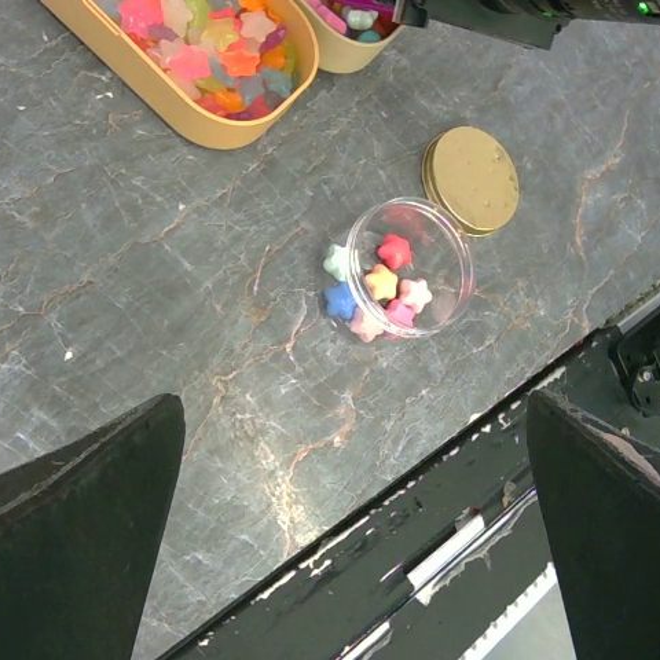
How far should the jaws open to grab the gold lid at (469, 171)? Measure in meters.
0.083 metres
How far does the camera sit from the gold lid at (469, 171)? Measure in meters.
0.446 metres
